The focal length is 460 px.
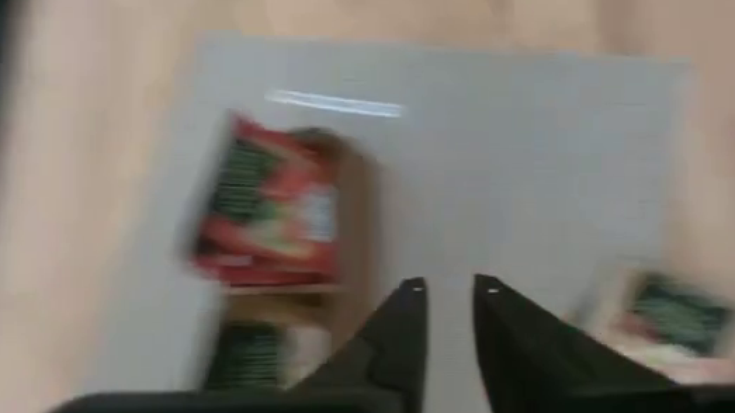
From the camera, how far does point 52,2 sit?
1.585 ft

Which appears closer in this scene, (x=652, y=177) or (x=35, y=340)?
(x=652, y=177)

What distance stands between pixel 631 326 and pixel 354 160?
0.574 ft

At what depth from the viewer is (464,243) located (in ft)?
0.855

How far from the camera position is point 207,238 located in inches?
9.21

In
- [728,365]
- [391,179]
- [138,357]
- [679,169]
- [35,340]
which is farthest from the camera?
[35,340]

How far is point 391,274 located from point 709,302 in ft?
0.541

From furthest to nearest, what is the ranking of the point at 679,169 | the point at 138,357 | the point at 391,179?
1. the point at 138,357
2. the point at 391,179
3. the point at 679,169

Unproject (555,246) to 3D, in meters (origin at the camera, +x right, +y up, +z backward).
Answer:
(0.103, -0.022, -0.240)

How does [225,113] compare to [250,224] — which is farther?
[225,113]

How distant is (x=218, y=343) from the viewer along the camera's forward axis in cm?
24.2

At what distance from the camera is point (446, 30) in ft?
0.984

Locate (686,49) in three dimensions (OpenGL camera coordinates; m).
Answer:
(0.177, 0.087, -0.237)

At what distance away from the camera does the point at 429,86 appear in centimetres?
29.4

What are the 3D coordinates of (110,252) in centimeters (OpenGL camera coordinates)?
(-19.9, -3.6, -36.9)

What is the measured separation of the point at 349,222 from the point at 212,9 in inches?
9.76

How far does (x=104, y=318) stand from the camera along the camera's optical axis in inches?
13.95

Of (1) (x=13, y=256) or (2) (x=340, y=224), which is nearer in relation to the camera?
(2) (x=340, y=224)

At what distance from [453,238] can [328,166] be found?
0.083m

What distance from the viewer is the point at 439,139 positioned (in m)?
0.283

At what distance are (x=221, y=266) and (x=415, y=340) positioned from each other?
17.7 centimetres

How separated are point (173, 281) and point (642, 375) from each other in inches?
13.07

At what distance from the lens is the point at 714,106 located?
22.5cm
